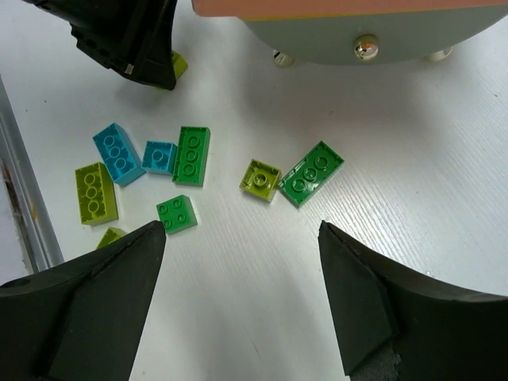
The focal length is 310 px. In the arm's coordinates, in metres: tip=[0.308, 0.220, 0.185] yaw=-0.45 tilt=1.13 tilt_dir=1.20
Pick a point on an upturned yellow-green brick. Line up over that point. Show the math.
Upturned yellow-green brick: at (260, 178)
Going straight down, the gripper lands at: (274, 251)
Offset right in the image ≈ -0.012 m
Offset up in the image ≈ 0.072 m
Image right, in the arm's axes = (cos(yaw), sin(yaw)) = (cos(-0.45), sin(-0.45)) = (0.900, -0.435)
Image up, in the arm's axes = (-sin(yaw), cos(yaw)) = (0.435, 0.900)
Move = offset right × image right + offset up × image up = -0.012 × (0.900, -0.435) + 0.072 × (0.435, 0.900) = (0.021, 0.070) m
Goal = tip + move = (0.308, 0.220) + (0.021, 0.070) = (0.329, 0.290) m
Length of the move = √(0.021² + 0.070²) = 0.073 m
Lined up before moving (within 0.02 m)? 0.073 ≥ 0.02, so no
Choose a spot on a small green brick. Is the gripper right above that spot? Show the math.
Small green brick: at (176, 213)
Going straight down, the gripper lands at: (274, 251)
Offset right in the image ≈ -0.098 m
Offset up in the image ≈ 0.036 m
Image right, in the arm's axes = (cos(yaw), sin(yaw)) = (cos(-0.45), sin(-0.45)) = (0.900, -0.435)
Image up, in the arm's axes = (-sin(yaw), cos(yaw)) = (0.435, 0.900)
Move = offset right × image right + offset up × image up = -0.098 × (0.900, -0.435) + 0.036 × (0.435, 0.900) = (-0.073, 0.075) m
Goal = tip + move = (0.308, 0.220) + (-0.073, 0.075) = (0.235, 0.295) m
Length of the move = √((-0.073)² + 0.075²) = 0.105 m
Lined up (within 0.02 m)? 0.105 ≥ 0.02, so no
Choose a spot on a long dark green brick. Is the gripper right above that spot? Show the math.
Long dark green brick: at (191, 155)
Going straight down, the gripper lands at: (274, 251)
Offset right in the image ≈ -0.090 m
Offset up in the image ≈ 0.103 m
Image right, in the arm's axes = (cos(yaw), sin(yaw)) = (cos(-0.45), sin(-0.45)) = (0.900, -0.435)
Image up, in the arm's axes = (-sin(yaw), cos(yaw)) = (0.435, 0.900)
Move = offset right × image right + offset up × image up = -0.090 × (0.900, -0.435) + 0.103 × (0.435, 0.900) = (-0.036, 0.132) m
Goal = tip + move = (0.308, 0.220) + (-0.036, 0.132) = (0.272, 0.352) m
Length of the move = √((-0.036)² + 0.132²) = 0.137 m
Lined up (within 0.02 m)? 0.137 ≥ 0.02, so no
